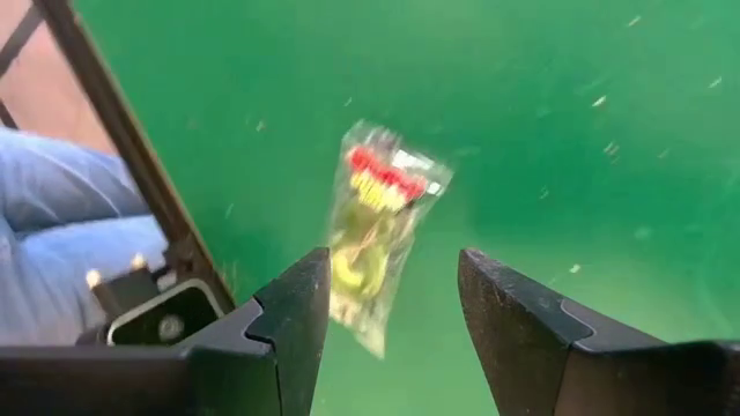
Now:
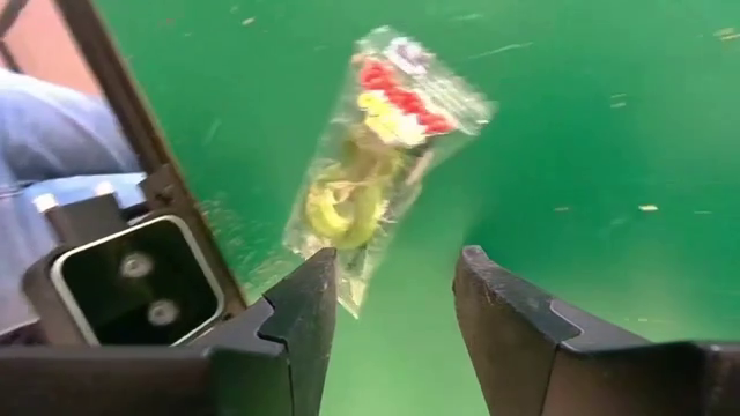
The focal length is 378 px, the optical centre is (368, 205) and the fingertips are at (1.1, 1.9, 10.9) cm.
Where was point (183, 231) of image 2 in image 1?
[205, 293]
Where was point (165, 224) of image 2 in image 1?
[192, 290]
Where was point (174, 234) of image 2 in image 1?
[199, 297]
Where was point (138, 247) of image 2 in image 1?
[170, 311]
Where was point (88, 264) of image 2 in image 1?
[133, 330]
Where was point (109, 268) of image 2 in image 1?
[149, 331]
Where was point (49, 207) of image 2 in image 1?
[96, 283]
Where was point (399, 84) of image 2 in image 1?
[379, 164]
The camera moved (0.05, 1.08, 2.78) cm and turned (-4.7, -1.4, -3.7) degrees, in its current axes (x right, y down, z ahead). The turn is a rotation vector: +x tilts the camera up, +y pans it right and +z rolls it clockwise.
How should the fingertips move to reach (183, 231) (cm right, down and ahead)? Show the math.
Same point in image 1: (205, 293)
Lens distortion: small
Corrected for the turn = (205, 293) rotated by (4.7, 1.4, 3.7) degrees = (214, 250)
Parallax in x = 214 - 183 = 31 px
Pixels from centre = 214 - 368 = -154 px
Depth = (focal length · move right - pixels from centre · move ahead) / parallax = (378 · 0.05 - (-154) · 2.78) / 31 = (18.9 - (-428.12)) / 31 = 447.02 / 31 = 14.4 cm
Right of the camera = (x - centre x) · depth / focal length = (183 - 368) · 14.4 / 378 = -7.0 cm
Down from the camera = (y - centre y) · depth / focal length = (231 - 205) · 14.4 / 378 = 1.0 cm
From the fingertips = (right, down, depth) - fingertips = (-7.0, 1.0, 14.4) - (1.1, 1.9, 10.9) = (-8.1, -0.9, 3.5) cm
Is that point where the fingertips would close? no
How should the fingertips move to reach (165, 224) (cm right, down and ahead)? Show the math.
Same point in image 1: (192, 290)
Lens distortion: small
Corrected for the turn = (192, 290) rotated by (4.7, 1.4, 3.7) degrees = (201, 246)
Parallax in x = 201 - 165 = 36 px
Pixels from centre = 201 - 368 = -167 px
Depth = (focal length · move right - pixels from centre · move ahead) / parallax = (378 · 0.05 - (-167) · 2.78) / 36 = (18.9 - (-464.26)) / 36 = 483.16 / 36 = 13.4 cm
Right of the camera = (x - centre x) · depth / focal length = (165 - 368) · 13.4 / 378 = -7.2 cm
Down from the camera = (y - centre y) · depth / focal length = (224 - 205) · 13.4 / 378 = 0.7 cm
From the fingertips = (right, down, depth) - fingertips = (-7.2, 0.7, 13.4) - (1.1, 1.9, 10.9) = (-8.3, -1.2, 2.5) cm
Is that point where the fingertips would close? no
